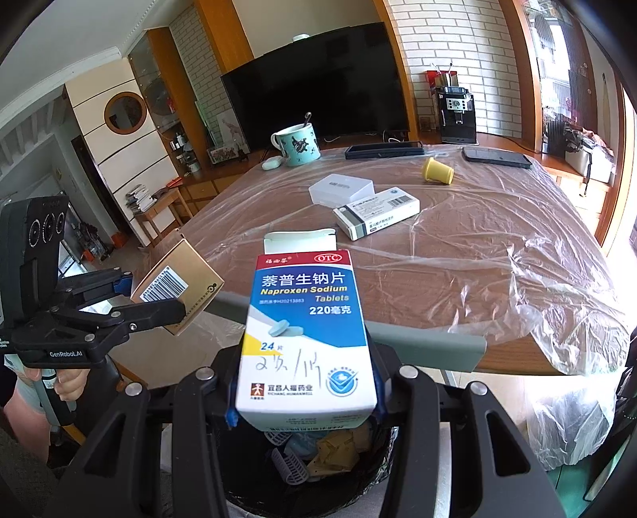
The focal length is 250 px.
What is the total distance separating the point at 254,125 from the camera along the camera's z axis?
5.170ft

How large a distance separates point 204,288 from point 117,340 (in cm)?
7.0

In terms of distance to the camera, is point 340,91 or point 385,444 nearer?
point 385,444

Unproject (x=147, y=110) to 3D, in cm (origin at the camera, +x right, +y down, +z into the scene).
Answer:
(-187.5, -185.8, 197.2)

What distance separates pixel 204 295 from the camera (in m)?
0.157

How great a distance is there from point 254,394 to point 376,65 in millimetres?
1535

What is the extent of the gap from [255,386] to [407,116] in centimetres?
153.1

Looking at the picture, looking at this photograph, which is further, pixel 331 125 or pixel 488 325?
pixel 331 125

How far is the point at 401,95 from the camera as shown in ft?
3.475

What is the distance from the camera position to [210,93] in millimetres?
1870

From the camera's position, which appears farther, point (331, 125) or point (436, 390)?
point (331, 125)

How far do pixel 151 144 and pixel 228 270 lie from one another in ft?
9.551

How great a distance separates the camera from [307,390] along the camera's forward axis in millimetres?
73

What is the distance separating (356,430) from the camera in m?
0.285

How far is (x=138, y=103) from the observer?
1.842 metres

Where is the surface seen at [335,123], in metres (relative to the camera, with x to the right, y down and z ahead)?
(0.188, -0.932, 1.379)

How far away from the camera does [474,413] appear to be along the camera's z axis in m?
0.051

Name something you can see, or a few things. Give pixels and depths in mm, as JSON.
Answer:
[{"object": "blue-and-white tablet carton", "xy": [303, 339], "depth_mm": 85}]
